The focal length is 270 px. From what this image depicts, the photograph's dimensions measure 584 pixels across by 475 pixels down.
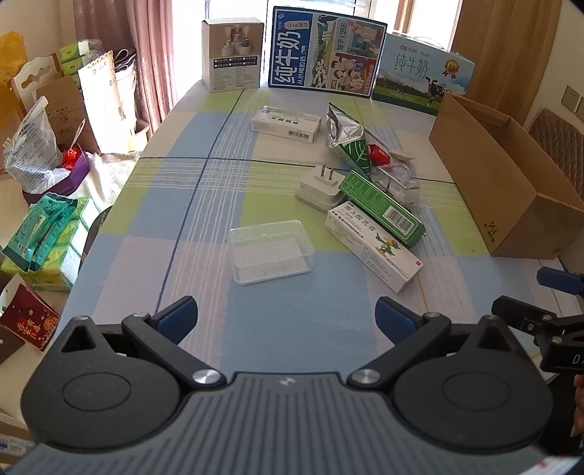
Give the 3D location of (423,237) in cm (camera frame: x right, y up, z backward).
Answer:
(18.9, -0.7, -34.6)

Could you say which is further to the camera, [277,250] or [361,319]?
[277,250]

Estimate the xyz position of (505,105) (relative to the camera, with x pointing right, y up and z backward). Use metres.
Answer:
(0.851, 0.495, -0.715)

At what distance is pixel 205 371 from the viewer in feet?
0.205

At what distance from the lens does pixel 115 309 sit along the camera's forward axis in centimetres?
23.7

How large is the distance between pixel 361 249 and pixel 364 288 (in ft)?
0.150

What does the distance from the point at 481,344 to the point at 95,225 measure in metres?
0.543

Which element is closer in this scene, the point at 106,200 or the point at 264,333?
the point at 264,333

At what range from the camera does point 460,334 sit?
0.263ft

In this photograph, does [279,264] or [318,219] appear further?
[318,219]

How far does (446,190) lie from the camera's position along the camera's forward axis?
0.427m

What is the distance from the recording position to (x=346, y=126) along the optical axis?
1.446 feet

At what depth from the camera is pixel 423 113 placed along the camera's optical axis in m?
0.656

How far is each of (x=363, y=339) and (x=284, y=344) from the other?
78 mm

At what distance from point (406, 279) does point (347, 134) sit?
27.4 cm

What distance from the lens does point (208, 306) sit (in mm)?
256

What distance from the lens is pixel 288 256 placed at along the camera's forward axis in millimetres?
304
